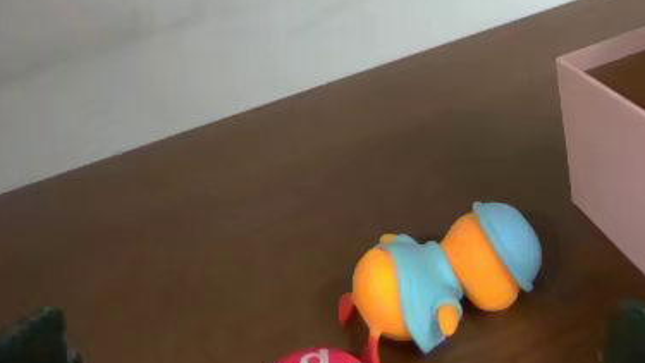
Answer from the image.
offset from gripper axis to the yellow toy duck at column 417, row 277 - Right 3.8 centimetres and down 12.0 centimetres.
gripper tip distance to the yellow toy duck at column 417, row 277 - 19.9 centimetres.
